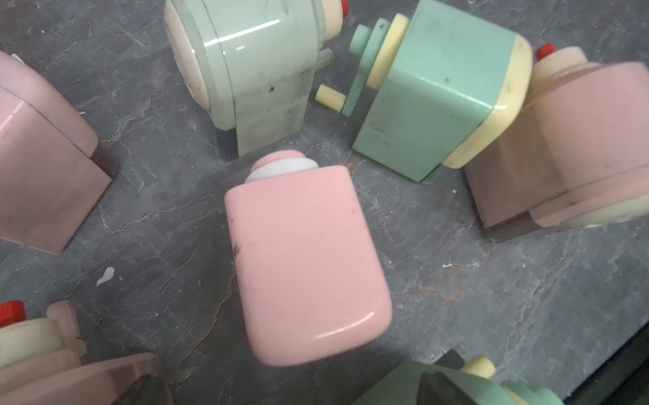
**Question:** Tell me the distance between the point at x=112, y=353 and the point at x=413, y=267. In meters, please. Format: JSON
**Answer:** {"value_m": 0.180}

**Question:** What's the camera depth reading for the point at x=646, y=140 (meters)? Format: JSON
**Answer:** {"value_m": 0.148}

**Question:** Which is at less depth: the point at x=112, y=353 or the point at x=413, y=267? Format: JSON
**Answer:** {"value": "point at x=112, y=353"}

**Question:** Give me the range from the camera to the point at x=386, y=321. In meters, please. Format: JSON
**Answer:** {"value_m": 0.111}

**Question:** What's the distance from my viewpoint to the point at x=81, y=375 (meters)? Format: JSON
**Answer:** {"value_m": 0.090}

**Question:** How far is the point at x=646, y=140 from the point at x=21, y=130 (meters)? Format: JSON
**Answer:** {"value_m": 0.257}

